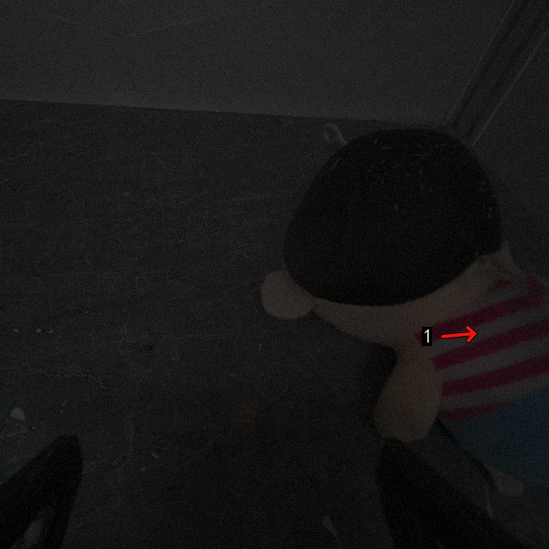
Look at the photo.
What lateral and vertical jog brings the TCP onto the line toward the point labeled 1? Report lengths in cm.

It needs 10.5 centimetres right and 0.7 centimetres up.

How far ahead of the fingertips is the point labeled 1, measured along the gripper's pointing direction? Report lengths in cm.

4.3 centimetres forward.

